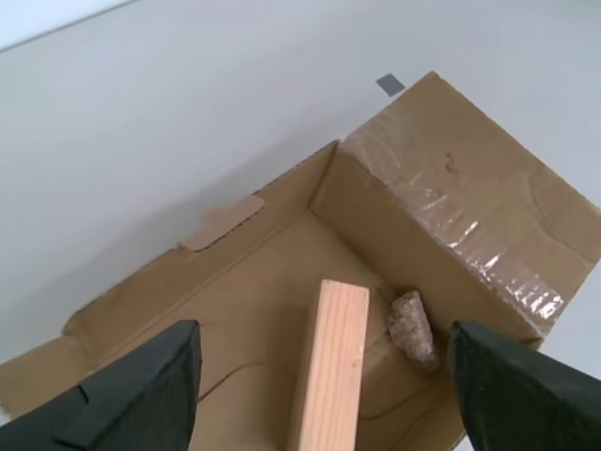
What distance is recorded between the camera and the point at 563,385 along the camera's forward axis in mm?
74

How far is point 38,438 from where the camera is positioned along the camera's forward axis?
0.186 feet

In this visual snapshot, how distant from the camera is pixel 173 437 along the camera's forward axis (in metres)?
0.084

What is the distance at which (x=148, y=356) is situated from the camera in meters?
0.083

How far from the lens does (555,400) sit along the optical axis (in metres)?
0.070

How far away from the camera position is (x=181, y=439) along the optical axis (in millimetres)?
88

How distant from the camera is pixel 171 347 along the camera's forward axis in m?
0.087
